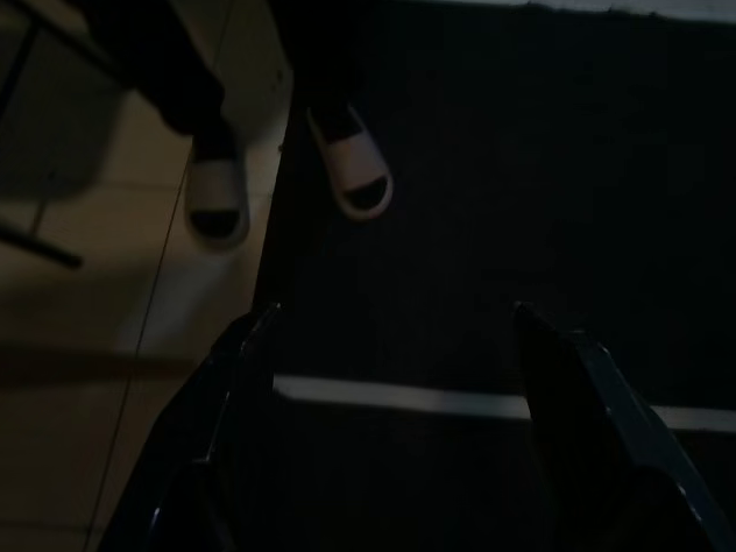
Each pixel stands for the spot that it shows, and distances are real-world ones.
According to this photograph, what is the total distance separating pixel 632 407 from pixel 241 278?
79.3cm

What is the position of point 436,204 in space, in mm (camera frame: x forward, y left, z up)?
(871, -124, 130)

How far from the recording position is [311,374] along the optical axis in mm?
761

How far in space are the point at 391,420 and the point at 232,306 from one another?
0.322m

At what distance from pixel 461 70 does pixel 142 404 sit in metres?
0.876

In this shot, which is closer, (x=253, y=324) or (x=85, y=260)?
(x=253, y=324)

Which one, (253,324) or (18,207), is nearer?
(253,324)

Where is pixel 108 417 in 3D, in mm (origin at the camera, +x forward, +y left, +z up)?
(778, 421, -230)

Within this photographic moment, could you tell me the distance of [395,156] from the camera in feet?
2.975

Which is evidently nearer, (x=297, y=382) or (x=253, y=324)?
(x=253, y=324)

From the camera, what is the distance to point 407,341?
0.782 meters

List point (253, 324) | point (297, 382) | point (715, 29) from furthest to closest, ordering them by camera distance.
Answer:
point (715, 29)
point (297, 382)
point (253, 324)

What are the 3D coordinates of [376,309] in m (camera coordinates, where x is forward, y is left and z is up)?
(0.800, -0.014, -0.056)

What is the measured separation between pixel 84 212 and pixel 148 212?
0.386 feet

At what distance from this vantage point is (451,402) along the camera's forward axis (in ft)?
2.460

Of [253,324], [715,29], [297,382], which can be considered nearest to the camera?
[253,324]

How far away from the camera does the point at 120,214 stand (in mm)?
872

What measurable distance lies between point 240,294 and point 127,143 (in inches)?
15.63

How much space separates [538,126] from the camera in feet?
3.085

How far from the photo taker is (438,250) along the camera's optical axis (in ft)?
2.751

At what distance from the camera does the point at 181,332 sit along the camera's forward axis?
0.792 metres

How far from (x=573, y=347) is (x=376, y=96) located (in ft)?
3.127

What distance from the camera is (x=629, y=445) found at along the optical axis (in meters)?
0.066
